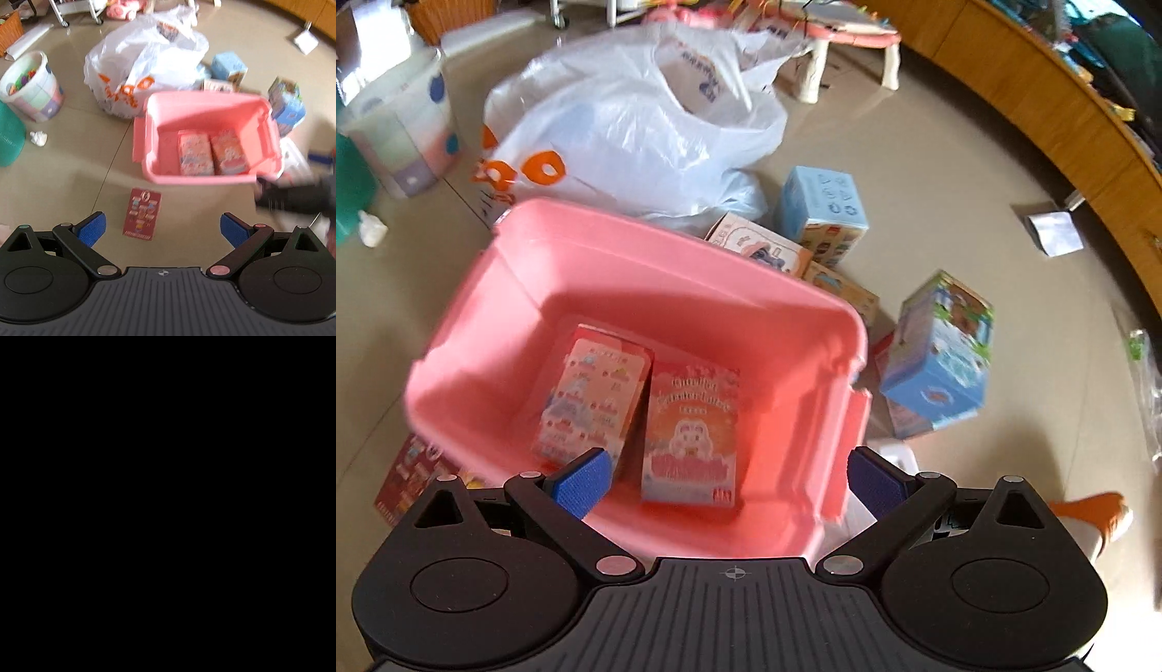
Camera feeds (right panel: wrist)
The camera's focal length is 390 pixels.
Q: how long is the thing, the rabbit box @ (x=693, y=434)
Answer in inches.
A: Approx. 4.4 inches.
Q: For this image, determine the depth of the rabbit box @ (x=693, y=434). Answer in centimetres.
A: Approx. 28.3 centimetres.
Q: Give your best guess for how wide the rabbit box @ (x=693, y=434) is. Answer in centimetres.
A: Approx. 6.8 centimetres.
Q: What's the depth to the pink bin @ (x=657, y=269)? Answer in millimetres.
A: Approx. 273 millimetres.
